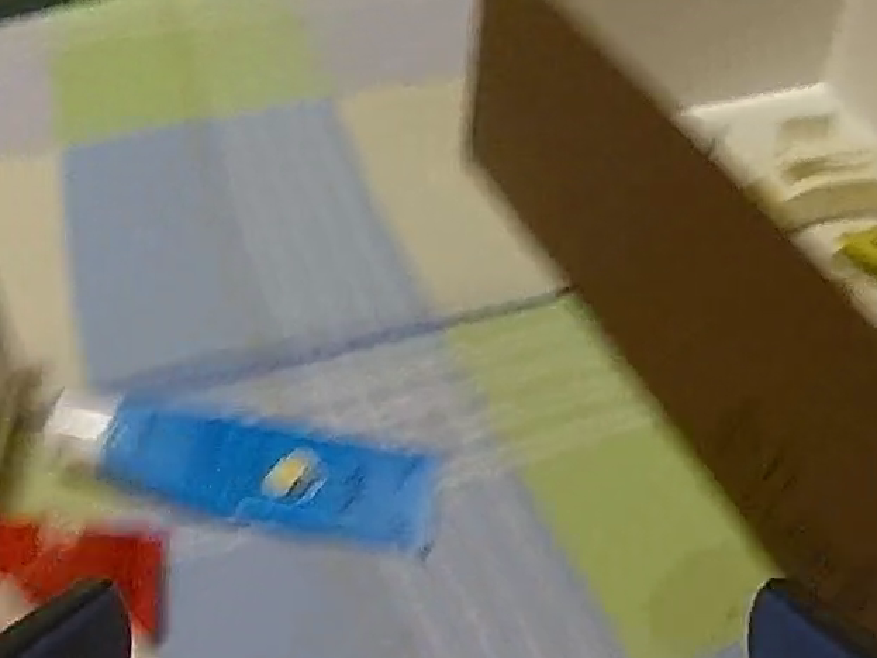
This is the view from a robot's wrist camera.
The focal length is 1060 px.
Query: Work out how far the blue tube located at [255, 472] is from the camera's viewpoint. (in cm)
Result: Looks like 35.6 centimeters.
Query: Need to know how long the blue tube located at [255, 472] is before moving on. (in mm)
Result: 117 millimeters, roughly.
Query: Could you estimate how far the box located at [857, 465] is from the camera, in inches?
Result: Close to 11.5 inches.
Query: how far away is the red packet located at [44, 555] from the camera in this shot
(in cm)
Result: Its depth is about 30.8 centimeters.
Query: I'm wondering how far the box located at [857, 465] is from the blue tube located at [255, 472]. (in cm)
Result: Close to 19.7 centimeters.
